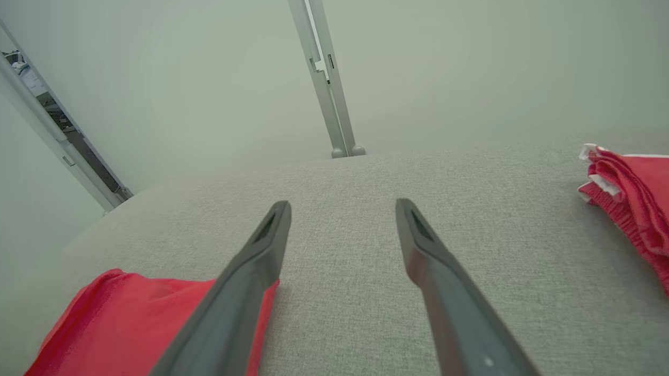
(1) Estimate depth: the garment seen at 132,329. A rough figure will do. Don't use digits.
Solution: Eight inches
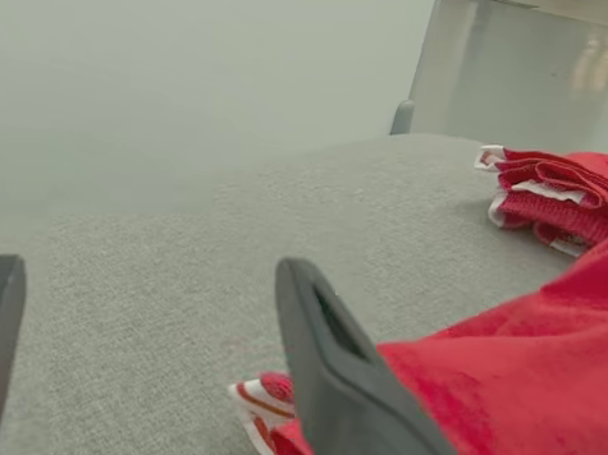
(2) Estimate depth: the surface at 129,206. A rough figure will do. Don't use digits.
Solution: Sixteen inches
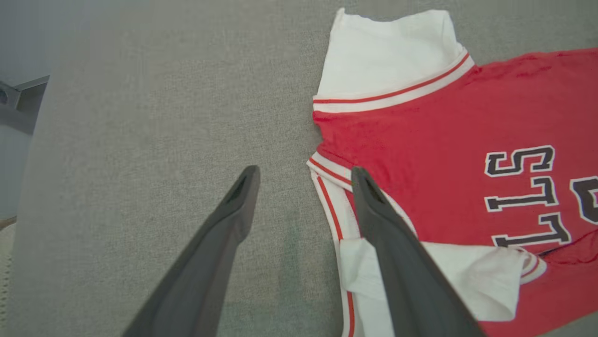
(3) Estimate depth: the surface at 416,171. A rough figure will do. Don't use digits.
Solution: Eight inches
